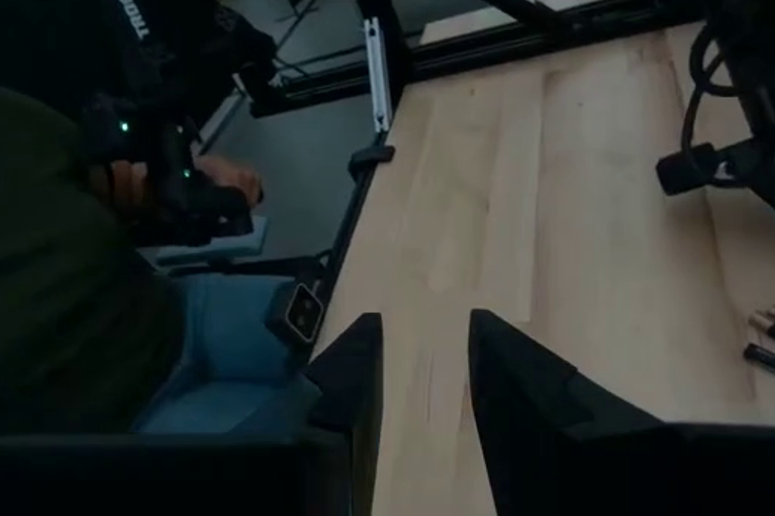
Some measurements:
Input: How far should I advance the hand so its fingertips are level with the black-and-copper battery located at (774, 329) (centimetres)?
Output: About 17.8 cm along the axis.
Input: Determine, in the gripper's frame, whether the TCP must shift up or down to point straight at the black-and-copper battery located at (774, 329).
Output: It's down in the gripper's frame.
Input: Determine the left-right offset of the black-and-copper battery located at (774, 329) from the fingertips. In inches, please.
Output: 9.9 in to the right, roughly.
